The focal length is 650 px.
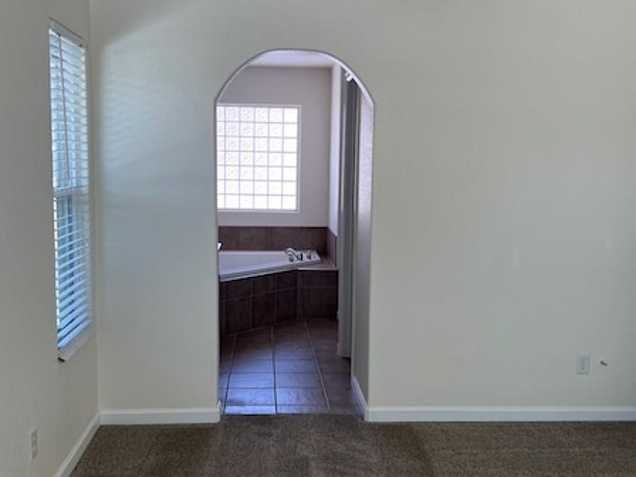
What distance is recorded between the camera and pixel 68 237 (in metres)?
3.07

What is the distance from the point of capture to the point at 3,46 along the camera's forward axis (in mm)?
2210

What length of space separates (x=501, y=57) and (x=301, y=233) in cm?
405

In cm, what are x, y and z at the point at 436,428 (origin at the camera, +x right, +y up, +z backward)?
(65, -104, -360)

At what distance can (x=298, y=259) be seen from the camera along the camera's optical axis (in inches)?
268

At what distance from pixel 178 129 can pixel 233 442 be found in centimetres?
165

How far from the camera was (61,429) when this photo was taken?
2.86 metres

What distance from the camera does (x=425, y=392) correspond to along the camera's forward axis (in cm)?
369

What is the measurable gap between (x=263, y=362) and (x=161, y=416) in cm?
127

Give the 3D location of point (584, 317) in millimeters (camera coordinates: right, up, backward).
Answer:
(1498, -445, -3709)

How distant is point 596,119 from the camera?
3587mm

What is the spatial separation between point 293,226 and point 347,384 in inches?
127

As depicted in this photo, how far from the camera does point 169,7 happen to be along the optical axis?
3.35 meters

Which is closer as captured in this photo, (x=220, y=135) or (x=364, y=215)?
(x=364, y=215)

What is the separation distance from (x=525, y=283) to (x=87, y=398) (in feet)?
8.00

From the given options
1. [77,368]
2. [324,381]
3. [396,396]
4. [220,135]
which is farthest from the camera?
[220,135]

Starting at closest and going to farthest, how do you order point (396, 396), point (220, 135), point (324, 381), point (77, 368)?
point (77, 368)
point (396, 396)
point (324, 381)
point (220, 135)

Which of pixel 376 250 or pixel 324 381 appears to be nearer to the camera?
pixel 376 250

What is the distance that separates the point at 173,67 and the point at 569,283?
8.07ft

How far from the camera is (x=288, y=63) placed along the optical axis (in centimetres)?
690

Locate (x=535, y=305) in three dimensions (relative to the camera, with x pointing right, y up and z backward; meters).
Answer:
(1.22, -0.38, -3.69)

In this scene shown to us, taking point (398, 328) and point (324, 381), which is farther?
point (324, 381)

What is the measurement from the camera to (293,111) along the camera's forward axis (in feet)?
23.8
